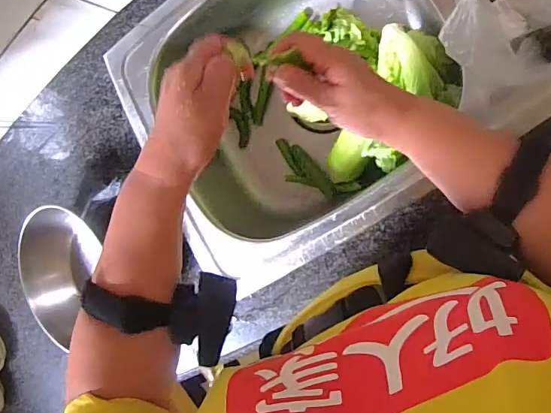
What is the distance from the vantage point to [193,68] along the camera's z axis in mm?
302

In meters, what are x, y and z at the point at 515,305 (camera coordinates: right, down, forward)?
(0.128, 0.059, 0.227)

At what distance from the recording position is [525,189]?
28.3 centimetres

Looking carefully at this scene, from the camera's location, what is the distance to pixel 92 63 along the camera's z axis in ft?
2.128

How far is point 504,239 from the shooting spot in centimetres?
29.3

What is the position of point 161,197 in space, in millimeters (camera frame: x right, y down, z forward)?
(-76, -4, 303)

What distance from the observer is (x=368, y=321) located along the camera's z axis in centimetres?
29.2

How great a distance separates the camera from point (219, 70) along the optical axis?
30.4 centimetres

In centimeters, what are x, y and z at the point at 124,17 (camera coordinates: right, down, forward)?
(-23.3, -26.3, 61.6)

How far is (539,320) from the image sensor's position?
211 millimetres

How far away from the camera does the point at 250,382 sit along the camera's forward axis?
0.276 m

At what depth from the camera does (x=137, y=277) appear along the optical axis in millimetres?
305
